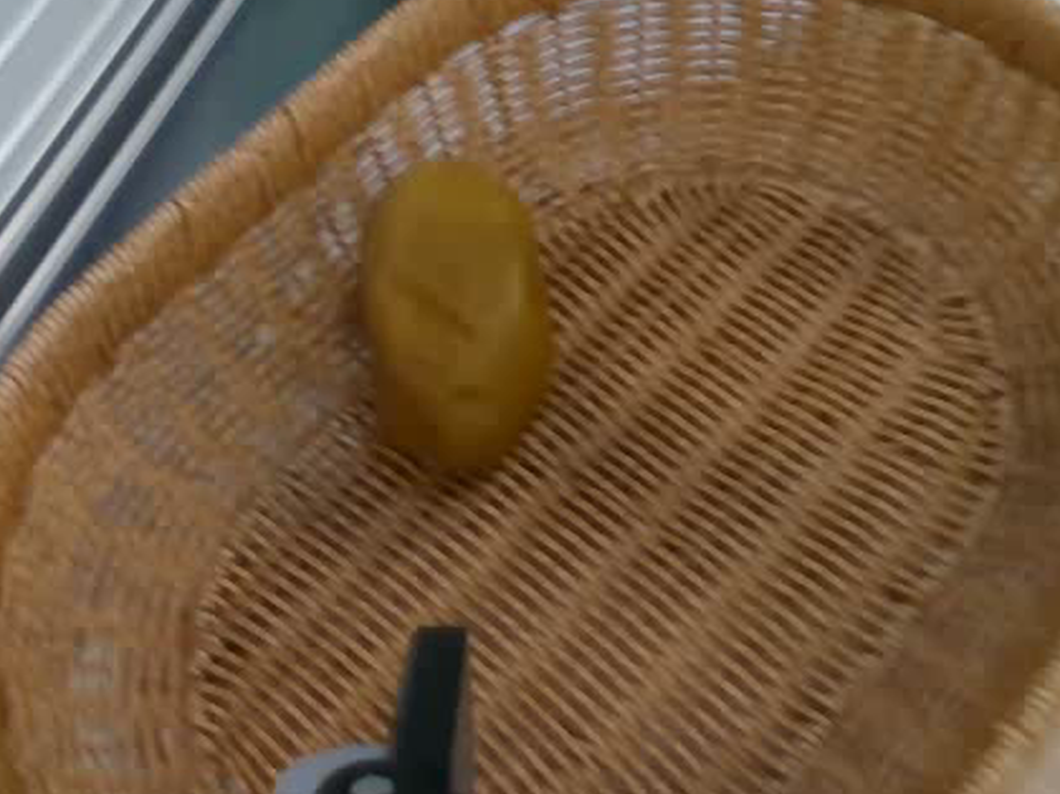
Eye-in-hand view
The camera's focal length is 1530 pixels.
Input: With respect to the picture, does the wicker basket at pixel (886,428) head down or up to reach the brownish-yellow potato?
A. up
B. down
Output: A. up
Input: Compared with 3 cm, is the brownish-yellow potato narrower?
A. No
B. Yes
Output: A. No
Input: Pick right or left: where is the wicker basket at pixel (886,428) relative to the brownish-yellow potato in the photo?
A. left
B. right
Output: B. right
